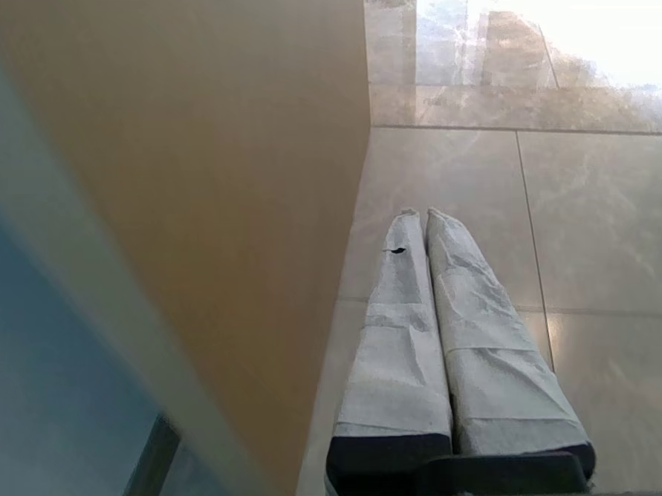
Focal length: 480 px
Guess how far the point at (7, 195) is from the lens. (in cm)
Estimated at 26.1cm.

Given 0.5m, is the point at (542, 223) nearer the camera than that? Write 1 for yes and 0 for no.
0

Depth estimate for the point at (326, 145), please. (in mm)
The depth is 809mm.

